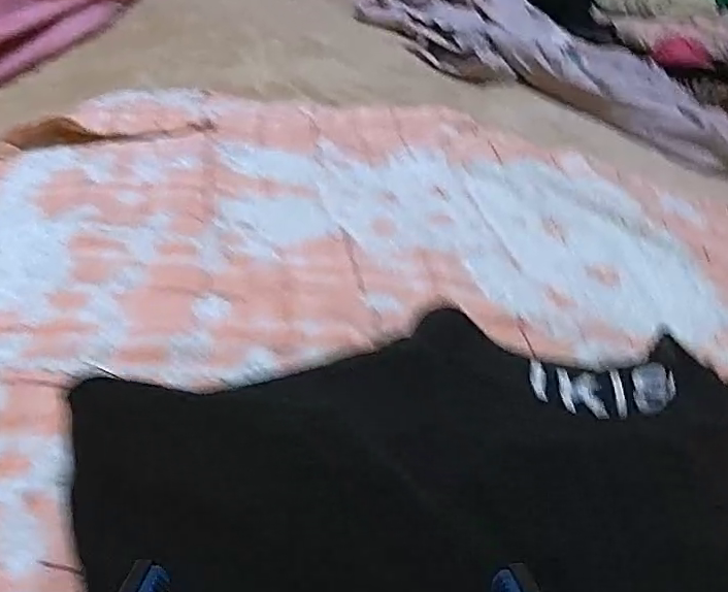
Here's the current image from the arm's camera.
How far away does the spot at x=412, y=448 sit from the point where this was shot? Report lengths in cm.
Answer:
Maybe 20 centimeters.
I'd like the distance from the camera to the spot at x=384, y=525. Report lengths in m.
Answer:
About 0.17 meters from the camera.
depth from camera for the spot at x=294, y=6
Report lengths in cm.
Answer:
Close to 103 centimeters.
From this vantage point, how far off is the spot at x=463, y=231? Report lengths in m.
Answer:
0.39 meters, roughly.
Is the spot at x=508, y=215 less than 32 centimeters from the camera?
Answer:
No.
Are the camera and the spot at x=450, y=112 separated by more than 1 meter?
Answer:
No.
